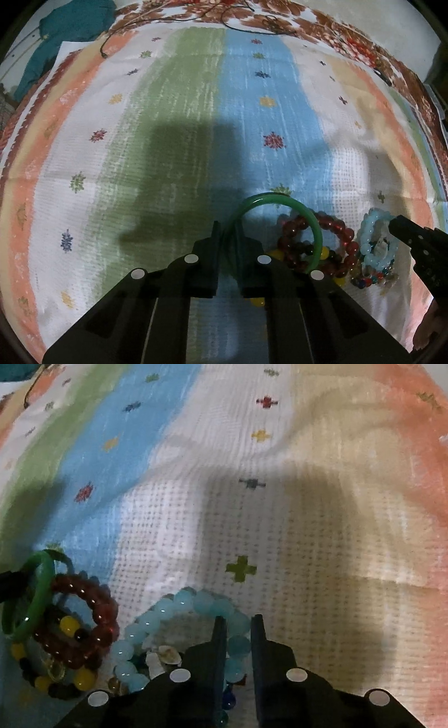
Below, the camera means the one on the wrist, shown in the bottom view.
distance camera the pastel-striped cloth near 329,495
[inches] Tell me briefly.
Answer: The z-distance from the camera to the pastel-striped cloth near 329,495 is 6in.
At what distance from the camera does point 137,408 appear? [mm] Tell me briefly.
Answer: Point 137,408 has a depth from the camera of 242mm.
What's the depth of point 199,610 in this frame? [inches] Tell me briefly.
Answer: The distance from the camera to point 199,610 is 5in.
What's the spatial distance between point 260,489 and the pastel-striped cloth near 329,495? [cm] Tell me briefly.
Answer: As the crow flies, point 260,489 to the pastel-striped cloth near 329,495 is 4cm.
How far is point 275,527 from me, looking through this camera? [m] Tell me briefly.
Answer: Relative to the camera, point 275,527 sits at a depth of 0.15m.
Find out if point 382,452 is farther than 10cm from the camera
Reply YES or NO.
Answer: YES
